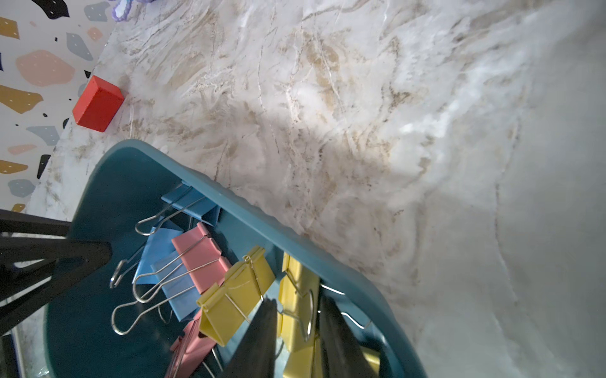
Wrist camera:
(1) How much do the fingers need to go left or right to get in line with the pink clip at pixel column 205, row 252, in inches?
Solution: 3 inches to the left
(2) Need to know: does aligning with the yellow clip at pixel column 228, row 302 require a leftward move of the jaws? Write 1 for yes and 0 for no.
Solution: 1
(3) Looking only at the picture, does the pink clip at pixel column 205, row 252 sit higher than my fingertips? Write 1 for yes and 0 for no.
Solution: 1
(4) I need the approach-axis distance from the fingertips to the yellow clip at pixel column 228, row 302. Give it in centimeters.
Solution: 2 centimeters
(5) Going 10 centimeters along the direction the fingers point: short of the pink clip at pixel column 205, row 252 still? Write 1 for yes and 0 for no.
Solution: 0
